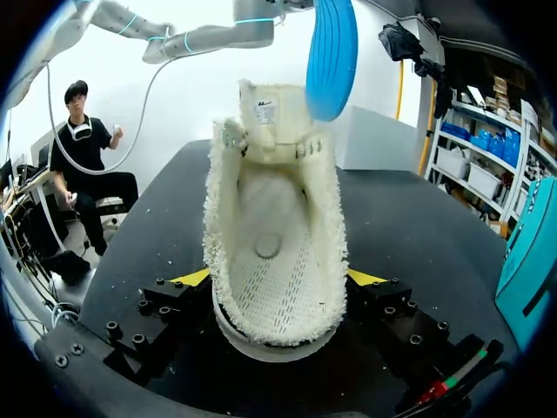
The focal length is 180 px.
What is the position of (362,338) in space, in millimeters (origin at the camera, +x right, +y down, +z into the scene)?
(52, 82, 84)

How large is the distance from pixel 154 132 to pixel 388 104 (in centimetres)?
234.0

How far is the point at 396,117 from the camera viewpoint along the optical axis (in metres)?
1.128

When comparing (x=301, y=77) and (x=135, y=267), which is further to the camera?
(x=301, y=77)

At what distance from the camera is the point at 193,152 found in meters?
0.437

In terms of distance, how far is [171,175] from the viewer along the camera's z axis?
29.3 centimetres

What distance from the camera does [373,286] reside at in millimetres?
74

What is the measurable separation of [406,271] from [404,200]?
0.600 ft

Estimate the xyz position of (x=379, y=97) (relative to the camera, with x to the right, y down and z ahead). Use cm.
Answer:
(107.3, -116.1, 148.6)

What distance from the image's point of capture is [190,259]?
13.5cm

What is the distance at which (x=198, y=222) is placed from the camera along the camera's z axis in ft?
0.586

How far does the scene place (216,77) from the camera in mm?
1118

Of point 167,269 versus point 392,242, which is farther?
point 392,242

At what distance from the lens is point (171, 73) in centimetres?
97.4

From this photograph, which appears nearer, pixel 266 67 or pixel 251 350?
pixel 251 350

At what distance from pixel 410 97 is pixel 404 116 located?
0.824ft

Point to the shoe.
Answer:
(274, 226)

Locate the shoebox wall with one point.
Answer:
(531,252)

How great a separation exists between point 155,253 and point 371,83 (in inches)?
82.85
